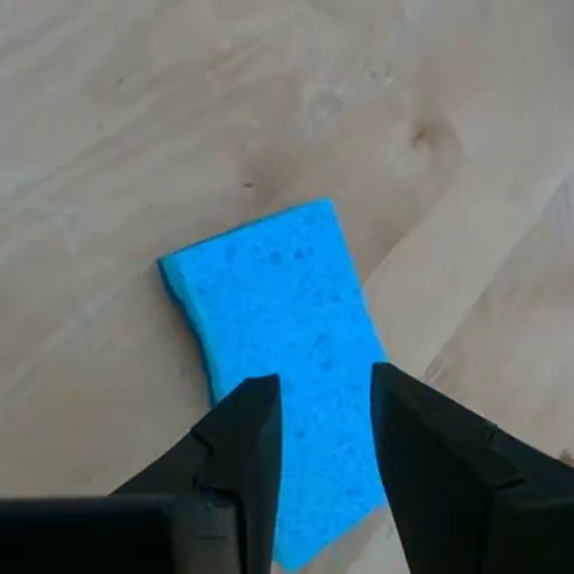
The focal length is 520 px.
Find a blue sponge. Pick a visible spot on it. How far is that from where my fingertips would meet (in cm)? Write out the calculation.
Where the fingertips would meet: at (319, 382), depth: about 11.0 cm
Blue sponge: at (262, 281), depth: about 15.4 cm
Forward = object depth - fingertip depth = 15.4 - 11.0 = 4.4 cm
Right of the fingertips: about -1.3 cm
Down from the fingertips: about -2.2 cm
Total distance = sqrt(forward^2 + right^2 + down^2) = sqrt(4.4^2 + (-1.3)^2 + (-2.2)^2) = 5.1 cm
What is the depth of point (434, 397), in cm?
8.6
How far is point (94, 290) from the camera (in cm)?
14.6
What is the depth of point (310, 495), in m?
0.16
